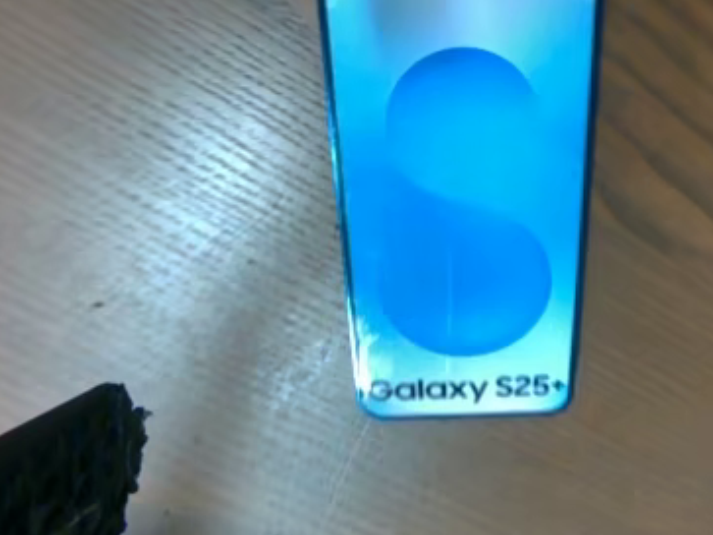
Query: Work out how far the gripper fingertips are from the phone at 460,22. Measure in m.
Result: The fingertips are 0.109 m from the phone at 460,22.
